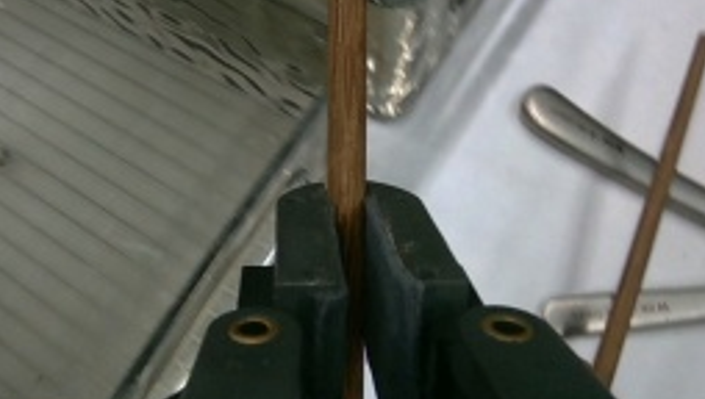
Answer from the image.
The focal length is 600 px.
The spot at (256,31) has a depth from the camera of 7.6 inches.
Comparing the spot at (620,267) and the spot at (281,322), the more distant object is the spot at (620,267).
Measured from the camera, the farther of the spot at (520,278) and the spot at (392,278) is the spot at (520,278).
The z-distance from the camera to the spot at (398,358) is 3.1 inches.
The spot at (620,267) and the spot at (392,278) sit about 6.3 inches from each other.
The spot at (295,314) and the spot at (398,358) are 0.6 inches apart.
